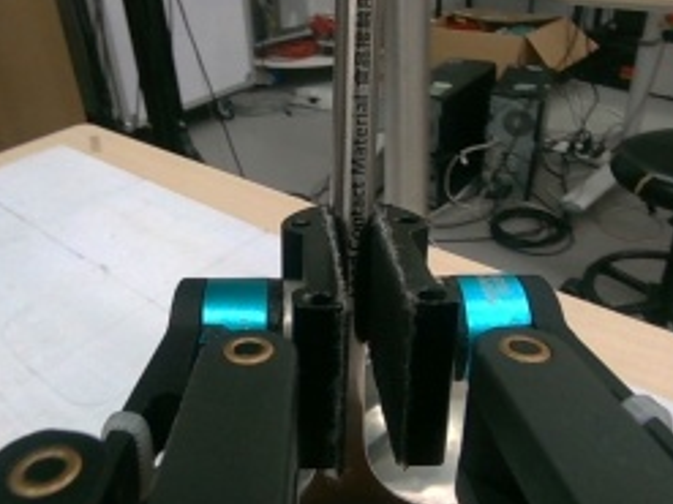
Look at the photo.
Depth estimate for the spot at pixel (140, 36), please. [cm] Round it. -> 150
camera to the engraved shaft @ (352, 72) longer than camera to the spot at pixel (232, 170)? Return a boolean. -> false
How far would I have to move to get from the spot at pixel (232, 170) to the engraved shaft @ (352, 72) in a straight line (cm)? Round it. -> 221
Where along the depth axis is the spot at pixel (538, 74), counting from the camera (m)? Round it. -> 1.91
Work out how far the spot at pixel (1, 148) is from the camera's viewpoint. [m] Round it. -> 1.93
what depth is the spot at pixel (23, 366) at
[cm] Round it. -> 40
